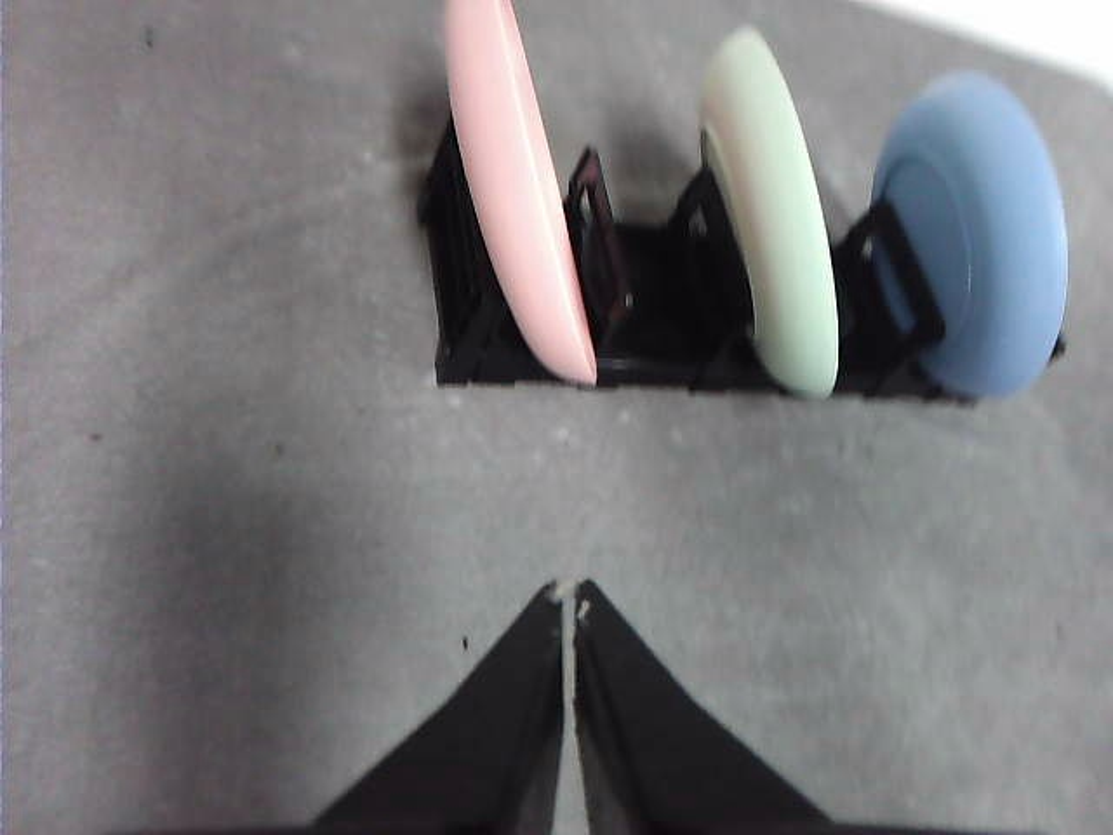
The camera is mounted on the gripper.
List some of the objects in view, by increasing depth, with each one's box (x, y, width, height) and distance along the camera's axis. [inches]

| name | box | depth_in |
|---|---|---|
| pink plate | [445, 0, 151, 384] | 12.0 |
| blue plate | [873, 73, 195, 324] | 16.2 |

